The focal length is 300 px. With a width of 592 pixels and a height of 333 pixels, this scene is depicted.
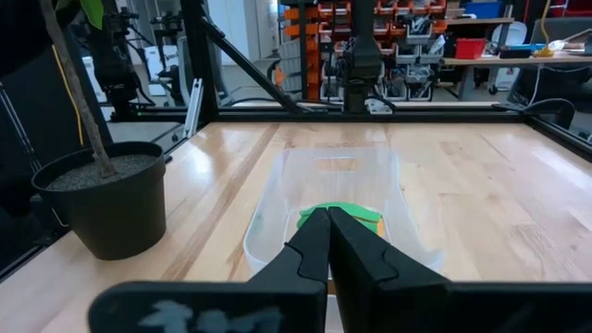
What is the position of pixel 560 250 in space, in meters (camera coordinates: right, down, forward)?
(0.264, 0.083, 0.299)

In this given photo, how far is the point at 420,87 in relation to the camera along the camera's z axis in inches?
77.46

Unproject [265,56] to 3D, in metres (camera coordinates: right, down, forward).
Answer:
(-0.549, -1.837, 4.961)

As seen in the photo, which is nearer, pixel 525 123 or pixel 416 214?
pixel 416 214

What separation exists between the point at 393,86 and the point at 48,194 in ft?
6.827

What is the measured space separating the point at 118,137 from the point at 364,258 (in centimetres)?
73.3

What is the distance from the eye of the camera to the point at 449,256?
30.0 centimetres

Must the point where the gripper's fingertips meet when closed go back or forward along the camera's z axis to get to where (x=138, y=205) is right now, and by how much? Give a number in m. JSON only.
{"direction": "forward", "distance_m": 0.193}

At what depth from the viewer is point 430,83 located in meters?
1.953

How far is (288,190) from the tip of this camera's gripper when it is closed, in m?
0.306

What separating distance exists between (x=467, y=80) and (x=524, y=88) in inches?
14.93

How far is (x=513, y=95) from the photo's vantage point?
2310 mm

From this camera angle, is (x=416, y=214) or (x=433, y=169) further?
(x=433, y=169)

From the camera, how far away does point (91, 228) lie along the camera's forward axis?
0.290 m

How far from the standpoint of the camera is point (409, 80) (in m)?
1.938

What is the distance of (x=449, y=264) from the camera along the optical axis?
0.292 metres

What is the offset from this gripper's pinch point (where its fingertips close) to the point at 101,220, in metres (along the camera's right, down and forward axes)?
(-0.200, 0.033, 0.177)

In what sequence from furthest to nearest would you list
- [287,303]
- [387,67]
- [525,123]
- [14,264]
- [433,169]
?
[387,67]
[525,123]
[433,169]
[14,264]
[287,303]

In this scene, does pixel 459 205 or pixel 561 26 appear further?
pixel 561 26

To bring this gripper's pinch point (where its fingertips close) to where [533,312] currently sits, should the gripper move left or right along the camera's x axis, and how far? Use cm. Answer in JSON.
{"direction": "right", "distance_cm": 1.7}

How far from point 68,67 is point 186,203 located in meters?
0.208

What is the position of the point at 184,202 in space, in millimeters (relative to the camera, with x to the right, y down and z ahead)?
(-158, 48, 416)

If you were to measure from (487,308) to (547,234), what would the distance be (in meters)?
0.381

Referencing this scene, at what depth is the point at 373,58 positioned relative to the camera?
2.019 feet

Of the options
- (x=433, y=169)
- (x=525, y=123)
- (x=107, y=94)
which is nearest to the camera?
(x=433, y=169)

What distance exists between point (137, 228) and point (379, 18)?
1940mm

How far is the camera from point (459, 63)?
180.2 centimetres
